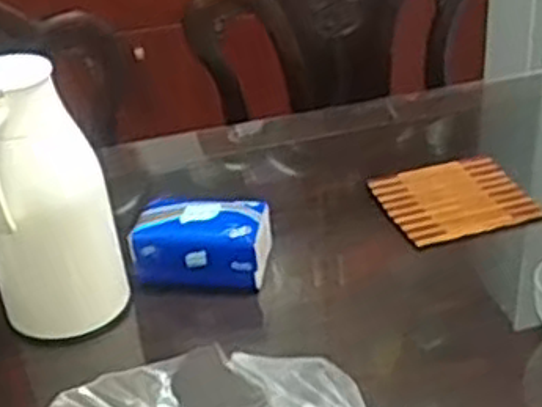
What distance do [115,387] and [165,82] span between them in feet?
4.721

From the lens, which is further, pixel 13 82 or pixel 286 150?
pixel 286 150

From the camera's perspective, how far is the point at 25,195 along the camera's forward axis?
3.241 ft

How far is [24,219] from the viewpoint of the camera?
0.994 meters

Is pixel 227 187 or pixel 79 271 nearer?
pixel 79 271

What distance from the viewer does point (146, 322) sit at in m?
1.178

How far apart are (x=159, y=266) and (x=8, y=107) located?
0.288 metres

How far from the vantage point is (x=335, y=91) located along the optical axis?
180.9 centimetres

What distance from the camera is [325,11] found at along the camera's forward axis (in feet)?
5.686

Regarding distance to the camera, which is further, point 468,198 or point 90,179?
point 468,198

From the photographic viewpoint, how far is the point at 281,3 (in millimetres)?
1678

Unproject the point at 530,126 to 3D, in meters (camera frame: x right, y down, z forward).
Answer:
(0.662, -0.198, 2.262)

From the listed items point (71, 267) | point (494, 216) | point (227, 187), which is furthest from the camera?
point (227, 187)

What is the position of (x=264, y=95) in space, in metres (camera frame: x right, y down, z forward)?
(-0.009, -0.203, 1.730)

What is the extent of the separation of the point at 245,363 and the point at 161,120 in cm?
143.5

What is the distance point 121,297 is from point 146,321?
6.3 centimetres

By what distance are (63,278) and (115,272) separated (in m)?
0.065

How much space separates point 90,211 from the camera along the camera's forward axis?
3.468 ft

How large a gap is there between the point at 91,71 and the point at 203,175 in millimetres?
937

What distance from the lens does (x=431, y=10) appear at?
180.1cm

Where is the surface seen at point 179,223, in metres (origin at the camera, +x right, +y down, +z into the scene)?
(-0.113, 0.027, 1.156)

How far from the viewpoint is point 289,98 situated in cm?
177.2

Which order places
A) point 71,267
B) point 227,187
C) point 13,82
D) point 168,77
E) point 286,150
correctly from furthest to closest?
point 227,187 > point 168,77 > point 286,150 > point 71,267 > point 13,82
